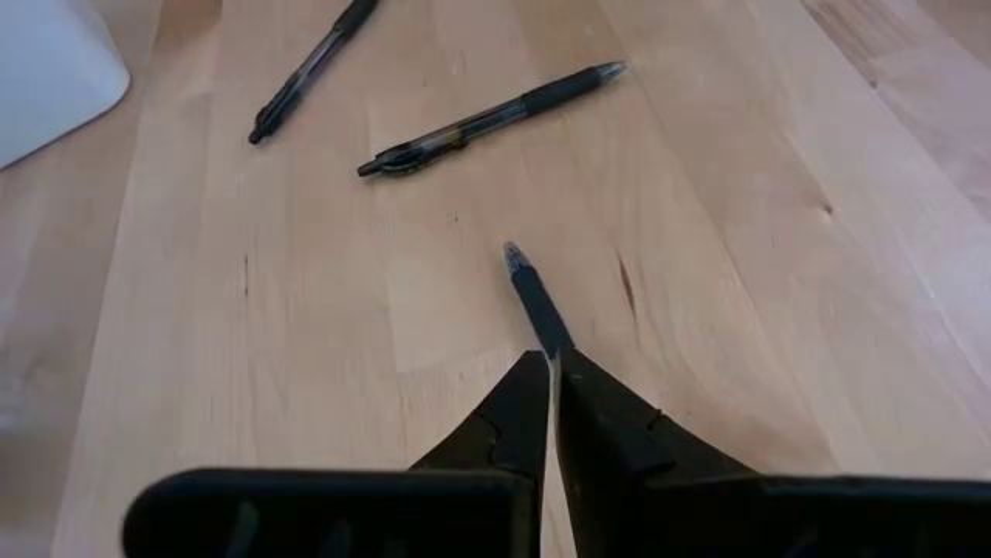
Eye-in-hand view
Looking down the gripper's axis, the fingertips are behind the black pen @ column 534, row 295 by 90 mm.
